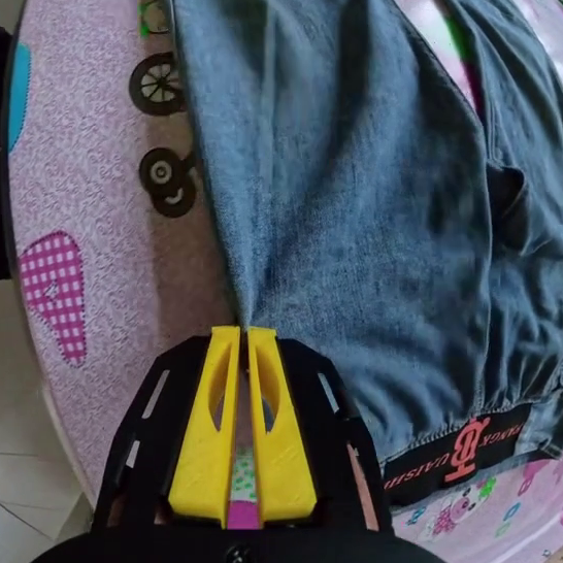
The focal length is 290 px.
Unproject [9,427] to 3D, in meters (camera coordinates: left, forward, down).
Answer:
(1.271, 0.844, 0.634)

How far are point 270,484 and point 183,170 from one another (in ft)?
0.701

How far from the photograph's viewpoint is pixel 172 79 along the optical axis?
19.9 centimetres

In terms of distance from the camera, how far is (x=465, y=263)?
0.247 m

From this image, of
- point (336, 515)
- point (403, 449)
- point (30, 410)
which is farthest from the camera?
point (30, 410)

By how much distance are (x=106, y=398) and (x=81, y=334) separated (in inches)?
2.42

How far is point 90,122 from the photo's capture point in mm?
187

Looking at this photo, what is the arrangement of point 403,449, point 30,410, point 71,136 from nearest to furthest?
point 71,136
point 403,449
point 30,410

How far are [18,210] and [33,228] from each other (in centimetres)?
2.5

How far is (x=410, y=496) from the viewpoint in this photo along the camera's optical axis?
0.898 feet

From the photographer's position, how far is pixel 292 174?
20.8 centimetres

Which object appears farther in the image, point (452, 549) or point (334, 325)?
point (452, 549)

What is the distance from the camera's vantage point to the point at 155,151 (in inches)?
7.94

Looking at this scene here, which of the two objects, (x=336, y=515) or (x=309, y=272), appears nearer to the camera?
(x=336, y=515)

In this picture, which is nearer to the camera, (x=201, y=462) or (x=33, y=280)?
(x=201, y=462)

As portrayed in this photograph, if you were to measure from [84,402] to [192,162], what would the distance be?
22.6cm

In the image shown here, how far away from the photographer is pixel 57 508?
85.6 centimetres

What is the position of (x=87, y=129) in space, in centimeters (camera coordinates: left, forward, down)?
(14.9, 18.7, -13.2)

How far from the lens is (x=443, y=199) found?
0.240 metres

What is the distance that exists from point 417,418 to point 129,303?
11.25 inches

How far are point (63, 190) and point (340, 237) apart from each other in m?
0.221

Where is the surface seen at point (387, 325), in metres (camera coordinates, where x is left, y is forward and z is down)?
(-0.091, 0.239, 0.035)

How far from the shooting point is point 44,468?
2.851 feet
